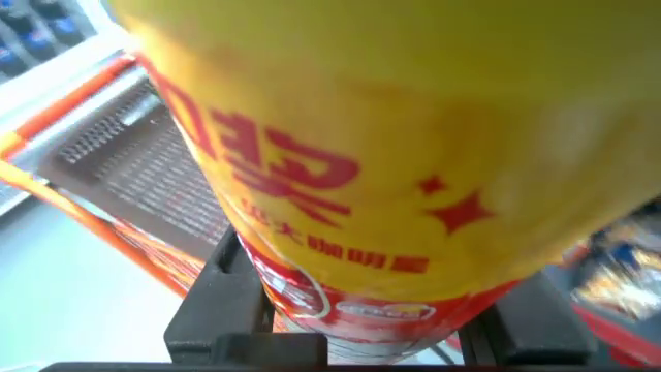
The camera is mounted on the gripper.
**How far is pixel (637, 316) away from pixel (188, 267), in mm?**
774 millimeters

**Would you say pixel (188, 267) or pixel (637, 331) is farther from the camera?**
Pixel (637, 331)

**For the log: distance between pixel (637, 331) and pixel (586, 269), in mm?**
132 millimeters

**So how far away from us is pixel (586, 269) in this picture, in mm?**
645 millimeters

**Please report the distance between the lens and pixel (637, 316). Give it in mm.**
602 millimeters

